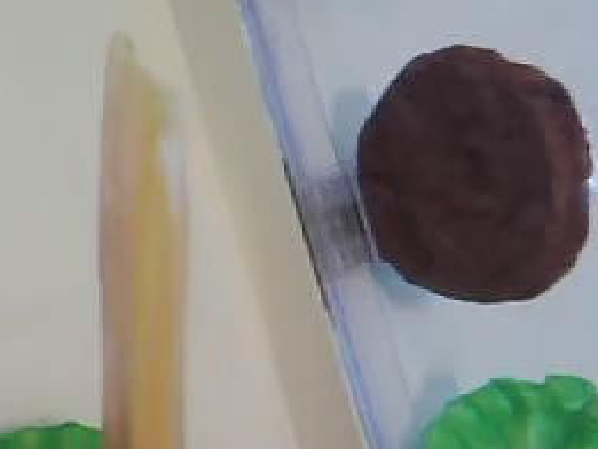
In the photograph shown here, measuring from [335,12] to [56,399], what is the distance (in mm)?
187

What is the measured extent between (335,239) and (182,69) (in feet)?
0.265

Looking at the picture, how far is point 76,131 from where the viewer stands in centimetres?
35.8

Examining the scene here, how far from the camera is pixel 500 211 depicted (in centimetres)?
37.0

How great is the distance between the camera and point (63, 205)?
34.9cm

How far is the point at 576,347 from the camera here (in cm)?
48.0

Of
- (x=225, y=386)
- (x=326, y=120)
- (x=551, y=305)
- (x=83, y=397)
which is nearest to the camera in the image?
(x=83, y=397)

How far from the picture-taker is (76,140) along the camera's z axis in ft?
1.171

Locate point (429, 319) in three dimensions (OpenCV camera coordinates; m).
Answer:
(0.049, 0.036, 0.436)

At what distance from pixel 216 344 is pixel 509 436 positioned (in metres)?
0.106

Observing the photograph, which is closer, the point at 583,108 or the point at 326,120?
the point at 326,120

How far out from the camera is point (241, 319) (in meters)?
0.379

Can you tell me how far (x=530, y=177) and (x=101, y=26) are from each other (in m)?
0.146

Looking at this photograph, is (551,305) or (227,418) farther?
(551,305)

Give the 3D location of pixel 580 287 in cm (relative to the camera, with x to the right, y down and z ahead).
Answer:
(11.6, 2.7, 49.0)

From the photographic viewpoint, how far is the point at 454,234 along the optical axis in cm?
38.4

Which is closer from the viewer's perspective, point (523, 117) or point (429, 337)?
point (523, 117)

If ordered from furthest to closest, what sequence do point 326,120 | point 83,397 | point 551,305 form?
point 551,305
point 326,120
point 83,397

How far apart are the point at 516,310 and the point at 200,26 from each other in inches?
6.97

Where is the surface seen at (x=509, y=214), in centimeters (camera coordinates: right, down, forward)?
(6.6, -0.3, 36.8)

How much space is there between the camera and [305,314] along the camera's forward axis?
1.229ft

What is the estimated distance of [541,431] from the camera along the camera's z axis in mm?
385

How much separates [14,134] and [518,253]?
163 mm
